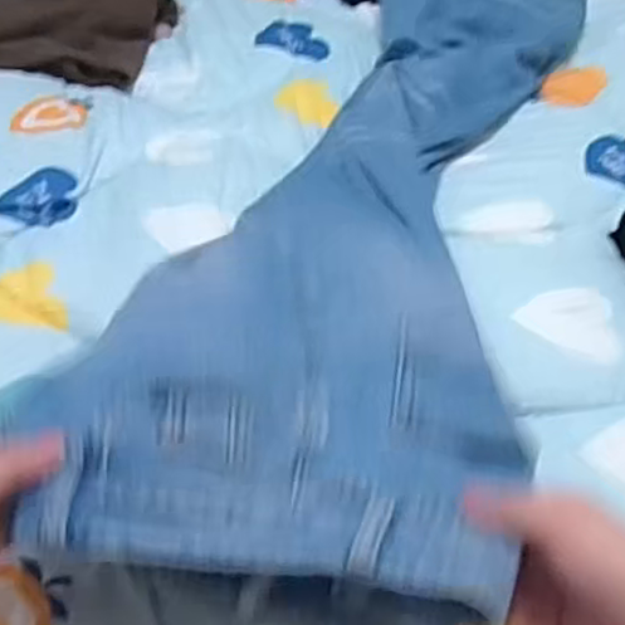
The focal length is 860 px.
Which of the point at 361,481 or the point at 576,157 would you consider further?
the point at 576,157

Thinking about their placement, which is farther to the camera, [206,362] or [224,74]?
[224,74]

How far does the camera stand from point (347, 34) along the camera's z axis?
1062 mm

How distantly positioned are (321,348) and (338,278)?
0.09 meters

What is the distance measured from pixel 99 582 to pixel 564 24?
82.6cm

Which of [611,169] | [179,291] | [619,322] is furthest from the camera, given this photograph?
[611,169]

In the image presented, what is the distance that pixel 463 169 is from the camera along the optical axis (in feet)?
2.86

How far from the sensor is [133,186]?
31.42 inches

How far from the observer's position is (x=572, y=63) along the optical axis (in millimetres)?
1013

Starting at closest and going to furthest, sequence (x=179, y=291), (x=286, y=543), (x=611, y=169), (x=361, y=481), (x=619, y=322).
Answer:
(x=286, y=543) < (x=361, y=481) < (x=179, y=291) < (x=619, y=322) < (x=611, y=169)

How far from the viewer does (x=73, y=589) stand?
1.608 feet

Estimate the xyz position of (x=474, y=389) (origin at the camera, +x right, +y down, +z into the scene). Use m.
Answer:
(0.095, 0.046, 0.512)

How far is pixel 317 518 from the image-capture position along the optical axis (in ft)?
1.41

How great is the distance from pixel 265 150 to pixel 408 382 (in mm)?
416

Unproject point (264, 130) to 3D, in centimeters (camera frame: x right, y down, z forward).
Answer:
(-4.9, -18.2, 88.9)

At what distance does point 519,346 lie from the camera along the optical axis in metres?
0.68

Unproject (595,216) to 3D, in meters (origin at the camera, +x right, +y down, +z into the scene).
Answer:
(0.261, -0.086, 0.823)

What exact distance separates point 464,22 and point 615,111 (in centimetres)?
20.2

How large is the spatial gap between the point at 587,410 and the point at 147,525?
35.3 centimetres

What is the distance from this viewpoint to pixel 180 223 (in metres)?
0.76

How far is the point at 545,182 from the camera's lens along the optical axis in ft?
2.83

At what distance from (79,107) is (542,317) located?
51.5cm

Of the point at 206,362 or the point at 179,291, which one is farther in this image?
the point at 179,291
